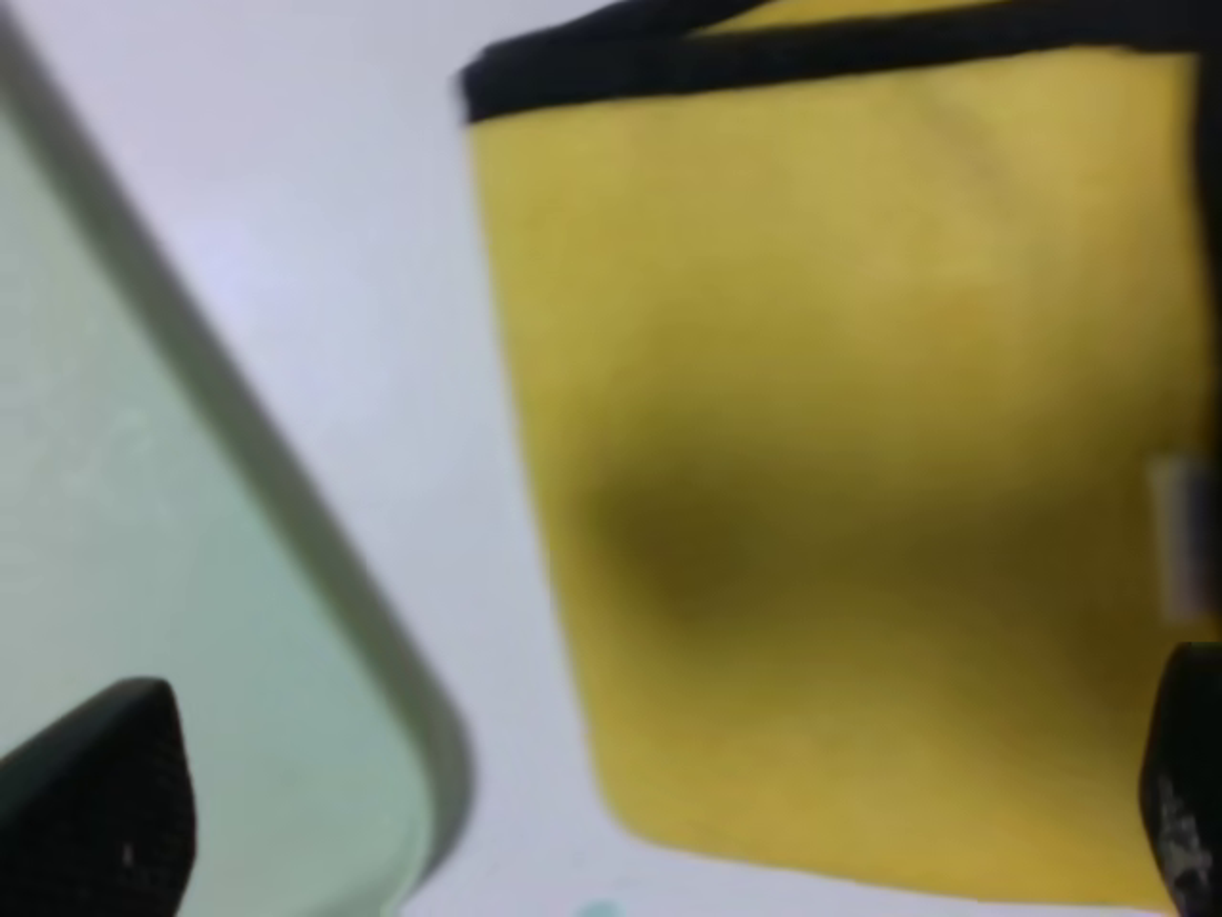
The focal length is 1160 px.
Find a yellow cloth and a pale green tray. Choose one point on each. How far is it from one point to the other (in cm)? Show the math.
Yellow cloth: at (860, 339), depth ~ 21.0 cm
Pale green tray: at (172, 553), depth ~ 25.5 cm
Gap in the image plane ~ 14.7 cm
Depth gap = 25.5 - 21.0 = 4.5 cm
Total distance = sqrt(gap in the image plane**2 + depth gap**2) = sqrt(14.7**2 + 4.5**2) = 15.4 cm
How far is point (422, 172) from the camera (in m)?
0.238
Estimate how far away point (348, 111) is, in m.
0.236
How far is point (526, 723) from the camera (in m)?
0.261
